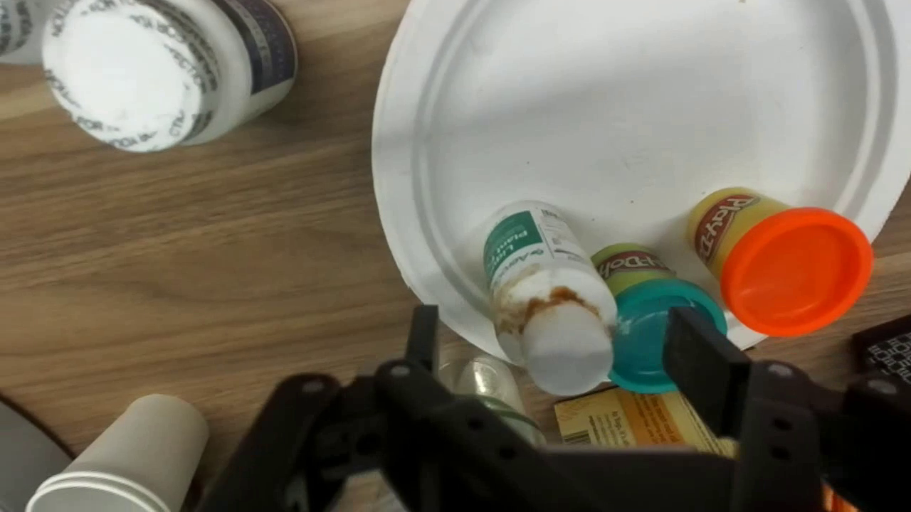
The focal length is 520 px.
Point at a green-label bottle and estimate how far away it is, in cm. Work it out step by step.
Position in the image: (544, 284)
Edge pixels: (494, 330), (596, 270)
Size in pixels = √((596 - 494)² + (330 - 270)²) = 118 px
Actual size ≈ 4.0 cm
Depth = focal length × actual size / size in pixels = 520 × 4.0 / 118 = 17.6 cm
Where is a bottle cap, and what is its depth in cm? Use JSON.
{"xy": [124, 77], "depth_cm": 13.2}
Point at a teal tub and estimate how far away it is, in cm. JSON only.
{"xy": [640, 327], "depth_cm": 20.2}
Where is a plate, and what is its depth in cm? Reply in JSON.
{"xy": [611, 113], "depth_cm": 21.7}
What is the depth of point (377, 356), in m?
0.274
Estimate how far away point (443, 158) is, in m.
0.221
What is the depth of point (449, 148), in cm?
22.0
